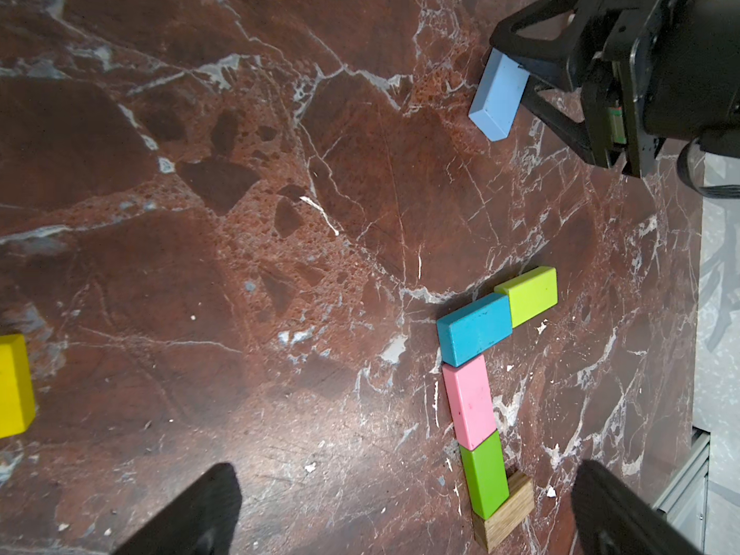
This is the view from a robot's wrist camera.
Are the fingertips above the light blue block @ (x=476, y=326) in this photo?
no
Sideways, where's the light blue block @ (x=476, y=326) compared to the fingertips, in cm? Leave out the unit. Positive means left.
-4.9
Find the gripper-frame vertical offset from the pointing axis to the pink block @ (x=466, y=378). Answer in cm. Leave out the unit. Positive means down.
8.0
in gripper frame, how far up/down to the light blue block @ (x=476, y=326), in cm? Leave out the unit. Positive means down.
5.0
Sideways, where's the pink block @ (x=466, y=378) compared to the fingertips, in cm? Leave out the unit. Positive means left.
-4.1
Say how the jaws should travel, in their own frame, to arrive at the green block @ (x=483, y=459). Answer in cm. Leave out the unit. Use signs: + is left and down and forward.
(-5.8, 14.3, 11.6)
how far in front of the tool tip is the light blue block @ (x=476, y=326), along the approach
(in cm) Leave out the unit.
14.4
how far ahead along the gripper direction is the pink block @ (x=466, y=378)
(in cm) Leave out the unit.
12.7
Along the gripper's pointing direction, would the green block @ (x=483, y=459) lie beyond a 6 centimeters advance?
yes
